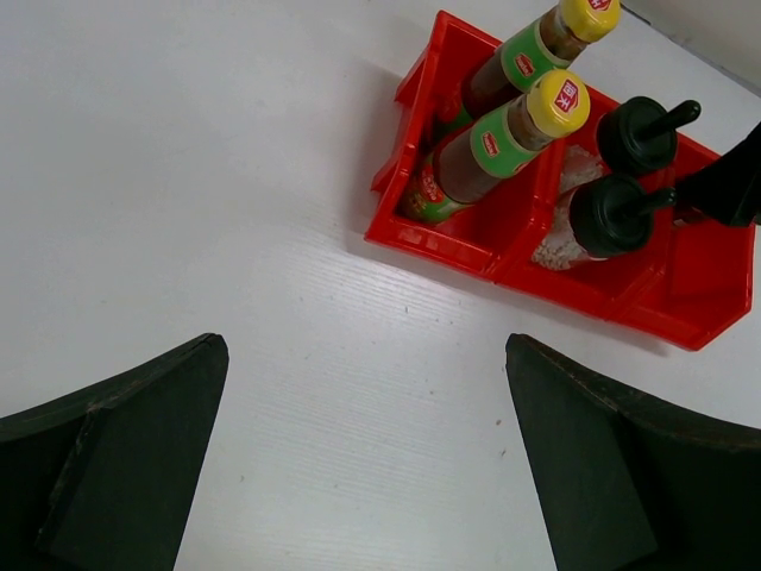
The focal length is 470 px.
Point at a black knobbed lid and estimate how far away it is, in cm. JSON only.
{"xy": [637, 131], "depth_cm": 36.3}
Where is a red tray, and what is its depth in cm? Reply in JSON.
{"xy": [680, 290], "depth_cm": 48.6}
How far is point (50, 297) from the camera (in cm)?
31.0
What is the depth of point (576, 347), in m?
0.447
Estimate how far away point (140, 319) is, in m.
0.327
